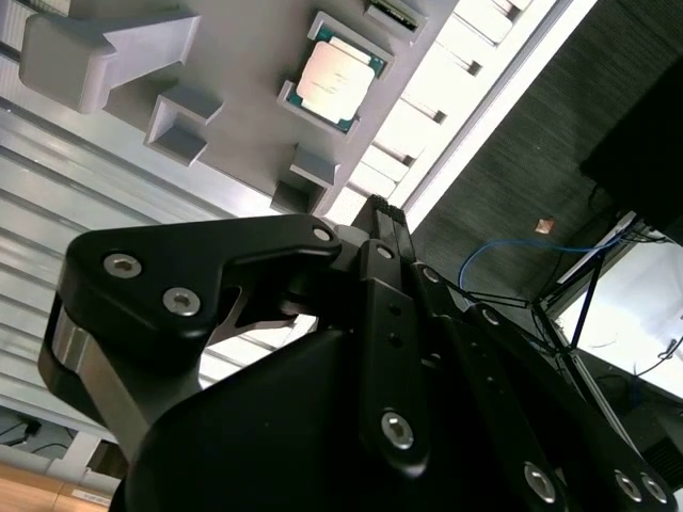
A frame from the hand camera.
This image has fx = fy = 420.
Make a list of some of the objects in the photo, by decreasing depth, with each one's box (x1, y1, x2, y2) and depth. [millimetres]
1. small brown square: [535, 219, 554, 235], 1321 mm
2. gray plastic bracket: [271, 145, 339, 213], 337 mm
3. gray plastic bracket: [144, 84, 223, 166], 307 mm
4. gray plastic bracket: [277, 80, 361, 138], 284 mm
5. gray plastic bracket: [307, 12, 395, 79], 263 mm
6. gray plastic bracket: [365, 0, 428, 45], 256 mm
7. gray plastic bracket: [19, 10, 201, 113], 161 mm

